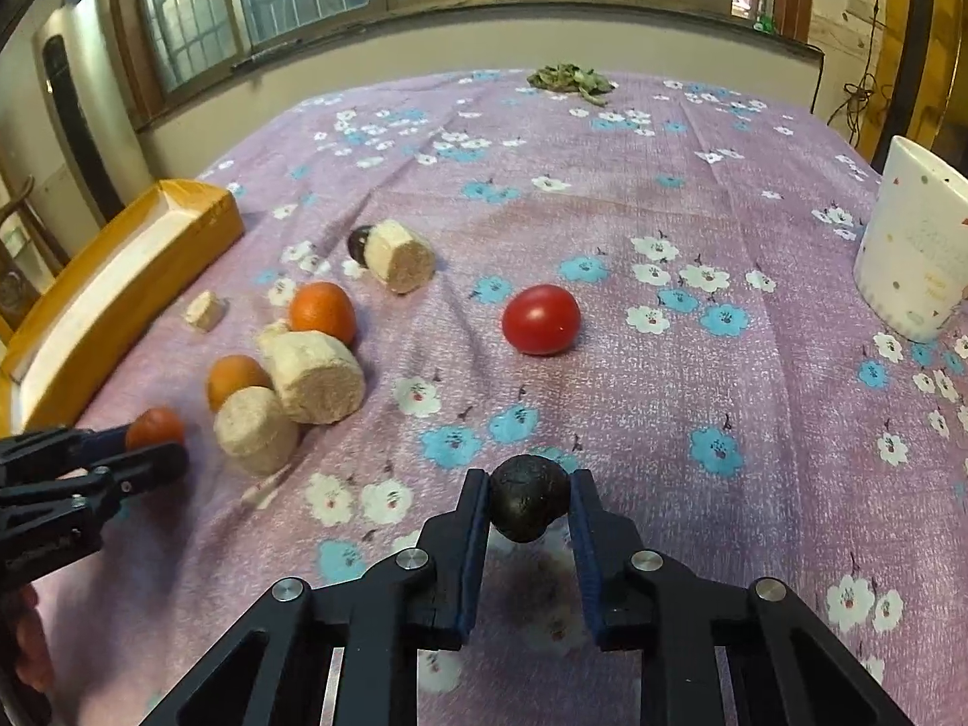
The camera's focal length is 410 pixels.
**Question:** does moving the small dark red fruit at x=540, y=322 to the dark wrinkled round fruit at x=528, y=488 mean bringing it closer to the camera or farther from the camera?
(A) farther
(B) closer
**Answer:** (B)

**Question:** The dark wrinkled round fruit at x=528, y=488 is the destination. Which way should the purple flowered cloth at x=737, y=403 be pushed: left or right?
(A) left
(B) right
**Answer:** (A)

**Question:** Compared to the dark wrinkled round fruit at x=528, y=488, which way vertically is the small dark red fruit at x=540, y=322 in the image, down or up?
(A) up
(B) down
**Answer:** (A)

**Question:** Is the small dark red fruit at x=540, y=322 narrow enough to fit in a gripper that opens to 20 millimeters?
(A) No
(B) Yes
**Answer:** (A)

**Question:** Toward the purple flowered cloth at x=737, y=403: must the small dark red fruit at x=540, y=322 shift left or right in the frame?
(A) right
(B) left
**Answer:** (A)

